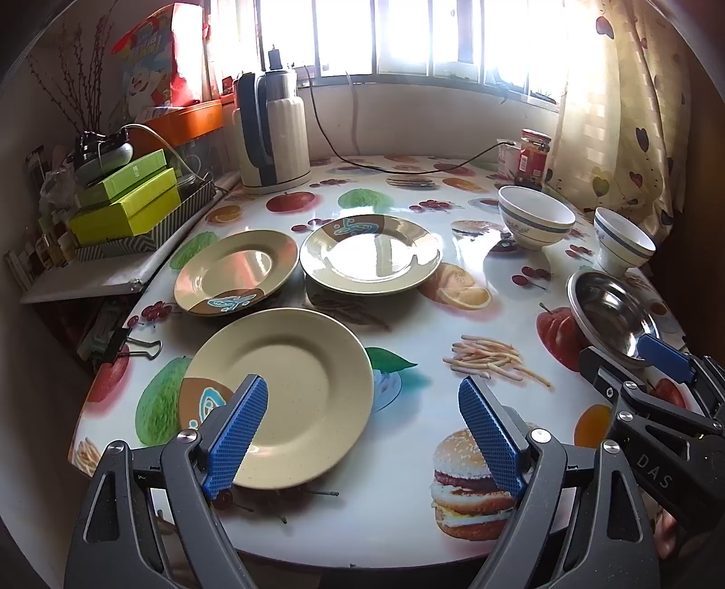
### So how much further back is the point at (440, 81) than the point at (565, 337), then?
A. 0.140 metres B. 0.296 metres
B

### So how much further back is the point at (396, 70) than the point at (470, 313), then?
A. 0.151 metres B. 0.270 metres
B

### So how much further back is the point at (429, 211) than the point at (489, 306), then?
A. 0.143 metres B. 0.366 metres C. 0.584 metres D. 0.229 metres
A

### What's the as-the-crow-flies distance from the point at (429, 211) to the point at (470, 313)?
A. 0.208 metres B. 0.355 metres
A

